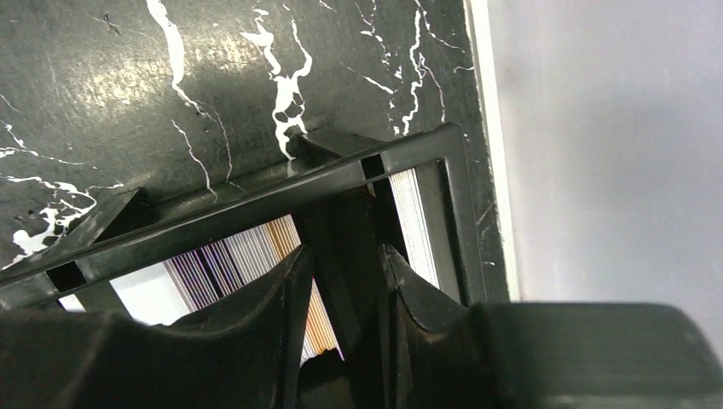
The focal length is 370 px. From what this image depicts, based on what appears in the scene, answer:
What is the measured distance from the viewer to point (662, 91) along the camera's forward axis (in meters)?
0.163

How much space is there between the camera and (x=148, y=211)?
6.23 inches

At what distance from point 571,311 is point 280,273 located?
0.285 ft

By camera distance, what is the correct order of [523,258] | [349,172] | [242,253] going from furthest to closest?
[523,258]
[242,253]
[349,172]

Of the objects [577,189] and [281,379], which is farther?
[577,189]

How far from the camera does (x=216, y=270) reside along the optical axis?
0.494 ft

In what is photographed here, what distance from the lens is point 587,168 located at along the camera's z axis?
217 mm

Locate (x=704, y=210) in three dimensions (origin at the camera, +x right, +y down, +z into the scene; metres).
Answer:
(0.153, 0.001, 0.164)

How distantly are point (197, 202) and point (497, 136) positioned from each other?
0.177 meters

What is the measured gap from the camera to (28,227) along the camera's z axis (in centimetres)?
15.4

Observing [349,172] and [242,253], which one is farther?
[242,253]

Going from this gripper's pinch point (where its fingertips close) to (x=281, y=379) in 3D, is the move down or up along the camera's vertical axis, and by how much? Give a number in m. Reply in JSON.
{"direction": "down", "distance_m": 0.028}

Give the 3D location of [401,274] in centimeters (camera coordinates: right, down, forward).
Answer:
(1.2, 1.9, 10.7)

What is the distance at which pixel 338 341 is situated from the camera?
178 mm

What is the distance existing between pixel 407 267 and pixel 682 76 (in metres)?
0.147

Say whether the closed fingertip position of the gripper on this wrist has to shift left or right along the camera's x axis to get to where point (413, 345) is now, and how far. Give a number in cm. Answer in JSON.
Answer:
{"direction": "right", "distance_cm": 1.7}

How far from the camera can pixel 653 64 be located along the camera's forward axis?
16.3 centimetres

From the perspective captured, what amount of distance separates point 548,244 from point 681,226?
0.338 ft

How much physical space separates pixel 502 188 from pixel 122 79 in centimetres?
21.6

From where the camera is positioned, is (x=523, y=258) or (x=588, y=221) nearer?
(x=588, y=221)

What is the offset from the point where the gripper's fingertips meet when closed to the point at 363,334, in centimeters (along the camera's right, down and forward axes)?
(0.9, 4.4, 3.1)

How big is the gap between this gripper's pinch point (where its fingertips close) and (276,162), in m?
0.063

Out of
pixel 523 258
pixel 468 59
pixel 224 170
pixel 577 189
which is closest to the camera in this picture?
pixel 224 170

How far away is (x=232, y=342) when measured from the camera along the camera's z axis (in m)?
0.062

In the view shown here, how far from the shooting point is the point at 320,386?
0.171 metres

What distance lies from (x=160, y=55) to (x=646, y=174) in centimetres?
23.4

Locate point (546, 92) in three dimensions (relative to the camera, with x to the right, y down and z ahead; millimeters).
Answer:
(113, -71, 225)
